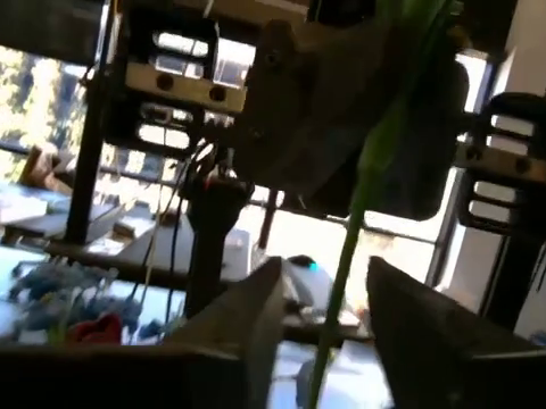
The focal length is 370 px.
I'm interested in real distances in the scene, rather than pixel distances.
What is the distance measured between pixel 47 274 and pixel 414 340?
35.6 cm

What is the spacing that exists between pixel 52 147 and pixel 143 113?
273.0 cm

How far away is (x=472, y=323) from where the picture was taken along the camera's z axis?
63mm

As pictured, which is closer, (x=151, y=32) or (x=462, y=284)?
(x=151, y=32)

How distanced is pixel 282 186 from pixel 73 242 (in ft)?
2.89

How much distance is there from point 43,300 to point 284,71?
0.31 m

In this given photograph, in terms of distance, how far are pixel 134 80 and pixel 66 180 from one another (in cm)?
266.2

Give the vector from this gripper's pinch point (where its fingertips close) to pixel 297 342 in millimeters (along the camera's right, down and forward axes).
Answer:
(45, 324, 802)

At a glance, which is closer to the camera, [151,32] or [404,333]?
[404,333]

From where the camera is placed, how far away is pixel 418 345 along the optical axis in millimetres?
71

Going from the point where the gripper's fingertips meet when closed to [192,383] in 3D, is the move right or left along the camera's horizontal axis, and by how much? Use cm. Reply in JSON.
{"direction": "left", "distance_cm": 2.5}

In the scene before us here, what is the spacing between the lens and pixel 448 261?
3182 millimetres

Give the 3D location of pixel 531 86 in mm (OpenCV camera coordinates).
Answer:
(1878, -856, 2553)

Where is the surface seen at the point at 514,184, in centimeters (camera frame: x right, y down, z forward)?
(10.3, -0.9, 15.1)

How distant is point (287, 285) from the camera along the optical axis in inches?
43.85

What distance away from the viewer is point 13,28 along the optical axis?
2.80m

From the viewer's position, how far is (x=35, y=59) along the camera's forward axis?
2.86 meters

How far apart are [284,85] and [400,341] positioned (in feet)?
0.30

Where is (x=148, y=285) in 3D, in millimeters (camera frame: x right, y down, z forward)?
(-283, 186, 856)

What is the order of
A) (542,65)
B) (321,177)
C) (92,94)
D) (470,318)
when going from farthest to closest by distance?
(542,65) > (92,94) > (321,177) > (470,318)

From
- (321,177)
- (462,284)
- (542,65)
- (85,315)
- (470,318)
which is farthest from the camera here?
(462,284)

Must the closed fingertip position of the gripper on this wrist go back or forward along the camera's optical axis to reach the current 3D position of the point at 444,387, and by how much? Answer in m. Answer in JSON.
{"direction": "back", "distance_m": 0.047}

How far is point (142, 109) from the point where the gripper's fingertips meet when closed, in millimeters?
96

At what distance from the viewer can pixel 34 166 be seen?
2.29m

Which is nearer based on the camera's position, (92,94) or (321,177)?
(321,177)

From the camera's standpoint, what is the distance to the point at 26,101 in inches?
114.34

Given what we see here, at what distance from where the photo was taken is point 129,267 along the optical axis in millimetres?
841
